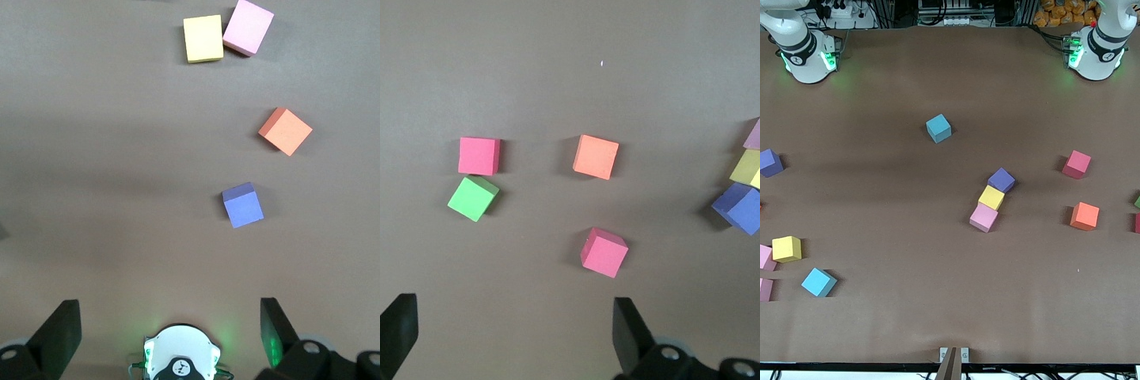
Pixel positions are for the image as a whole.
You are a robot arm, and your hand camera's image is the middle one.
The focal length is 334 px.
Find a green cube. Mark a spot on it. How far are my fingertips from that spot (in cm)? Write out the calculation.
Where the fingertips would meet: pixel (515, 313), depth ~ 16.4 cm
Green cube: pixel (472, 197), depth ~ 57.5 cm
Ahead = object depth - fingertip depth = 57.5 - 16.4 = 41.1 cm
Right of the fingertips ~ -10.0 cm
Down from the fingertips ~ -4.4 cm
Straight-line distance = sqrt(ahead**2 + right**2 + down**2) = sqrt(41.1**2 + (-10.0)**2 + (-4.4)**2) = 42.5 cm
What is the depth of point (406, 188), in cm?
64.0
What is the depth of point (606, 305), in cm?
65.6
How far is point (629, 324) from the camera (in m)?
0.124
